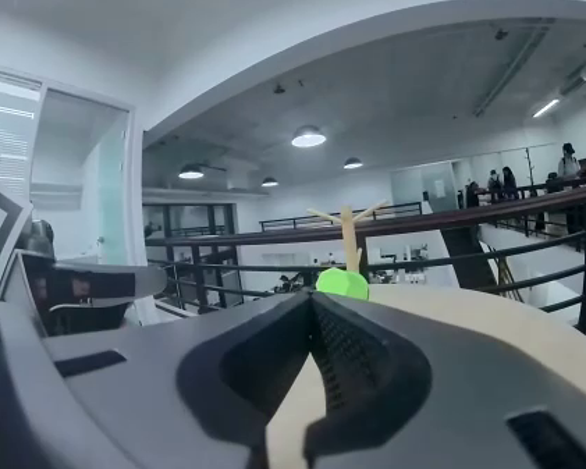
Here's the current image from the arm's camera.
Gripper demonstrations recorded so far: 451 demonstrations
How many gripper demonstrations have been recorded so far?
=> So far, 451 demonstrations have been recorded.
What distance is there between the spot at pixel (471, 134) and the spot @ (348, 235) (feet)?
=> 20.5ft.
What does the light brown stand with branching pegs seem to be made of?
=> It seems to be made of wood.
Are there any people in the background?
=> Yes, on the right.
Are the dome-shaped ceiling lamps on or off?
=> Switched on
